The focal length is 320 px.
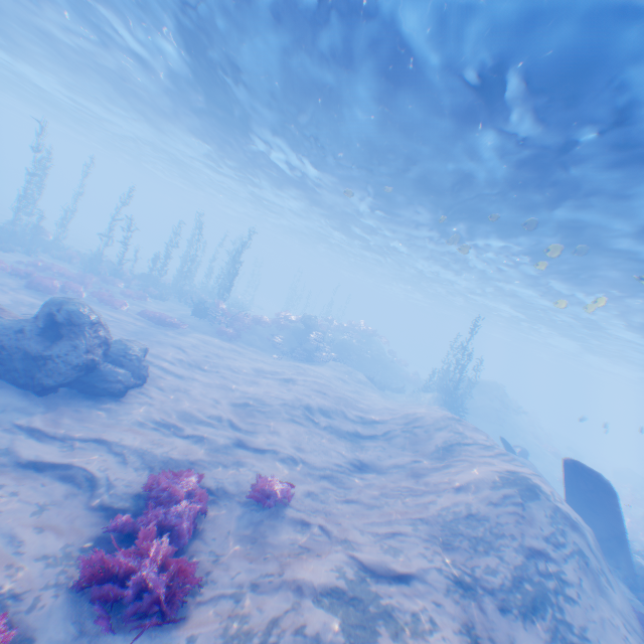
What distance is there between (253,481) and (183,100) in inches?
823

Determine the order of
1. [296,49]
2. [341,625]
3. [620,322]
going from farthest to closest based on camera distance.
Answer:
1. [620,322]
2. [296,49]
3. [341,625]

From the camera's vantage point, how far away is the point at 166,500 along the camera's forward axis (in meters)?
6.64

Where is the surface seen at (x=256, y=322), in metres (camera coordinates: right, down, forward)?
(-5.34, 0.04, 26.08)

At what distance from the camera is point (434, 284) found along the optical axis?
41.3 meters

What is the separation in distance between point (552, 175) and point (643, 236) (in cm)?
493

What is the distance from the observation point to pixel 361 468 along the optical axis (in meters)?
11.2

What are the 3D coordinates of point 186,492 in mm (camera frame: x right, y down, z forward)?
(-2922, 3683, 6953)

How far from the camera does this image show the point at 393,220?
77.6ft

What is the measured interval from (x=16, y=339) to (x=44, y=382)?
1602mm

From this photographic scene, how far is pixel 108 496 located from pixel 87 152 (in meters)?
80.0

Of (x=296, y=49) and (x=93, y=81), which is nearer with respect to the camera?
(x=296, y=49)

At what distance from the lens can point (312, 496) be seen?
8539 millimetres

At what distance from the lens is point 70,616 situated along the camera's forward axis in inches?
178

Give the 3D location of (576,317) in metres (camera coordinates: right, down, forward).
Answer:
(22.01, -0.39, 27.89)

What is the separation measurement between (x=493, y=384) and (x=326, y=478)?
2941cm

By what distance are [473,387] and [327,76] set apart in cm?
3284

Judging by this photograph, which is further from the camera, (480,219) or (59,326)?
(480,219)

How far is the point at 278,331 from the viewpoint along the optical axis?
89.9 feet

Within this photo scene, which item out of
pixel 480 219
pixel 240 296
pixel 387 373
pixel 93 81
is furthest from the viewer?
pixel 240 296

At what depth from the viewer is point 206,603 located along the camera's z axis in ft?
17.0

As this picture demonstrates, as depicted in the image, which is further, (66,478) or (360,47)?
(360,47)

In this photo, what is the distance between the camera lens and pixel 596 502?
11133mm
